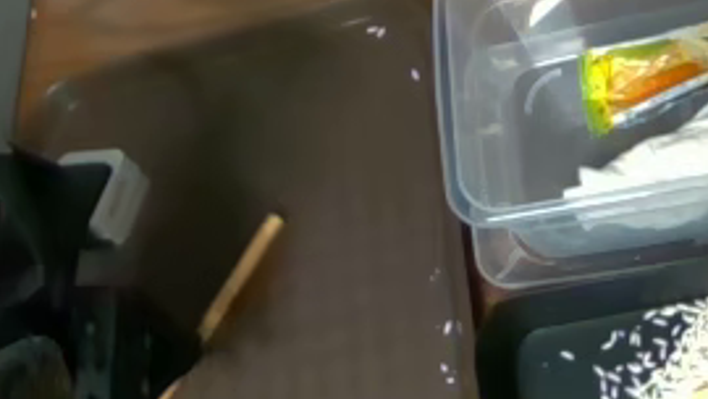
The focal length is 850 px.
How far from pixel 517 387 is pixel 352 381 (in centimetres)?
8.8

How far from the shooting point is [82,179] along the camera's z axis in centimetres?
40.9

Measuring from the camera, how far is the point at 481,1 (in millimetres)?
401

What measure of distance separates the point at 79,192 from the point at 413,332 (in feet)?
0.574

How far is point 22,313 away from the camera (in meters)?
0.372

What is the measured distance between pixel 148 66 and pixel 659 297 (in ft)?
1.195

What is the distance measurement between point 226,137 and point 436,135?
0.138 meters

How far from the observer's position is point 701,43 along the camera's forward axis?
1.320 feet

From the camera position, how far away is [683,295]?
0.395 meters

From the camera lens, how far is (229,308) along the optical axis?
1.650 ft

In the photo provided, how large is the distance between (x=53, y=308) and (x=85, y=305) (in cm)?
1.5

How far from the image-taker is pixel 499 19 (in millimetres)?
419

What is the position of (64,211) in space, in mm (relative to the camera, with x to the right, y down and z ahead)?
(-124, 4, 396)

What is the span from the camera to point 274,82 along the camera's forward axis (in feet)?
1.769

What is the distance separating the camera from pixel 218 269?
20.23 inches

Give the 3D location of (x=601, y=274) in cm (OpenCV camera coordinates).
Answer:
(12.3, 3.7, 41.4)

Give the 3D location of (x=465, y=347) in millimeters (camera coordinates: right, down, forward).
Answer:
(58, 74, 434)
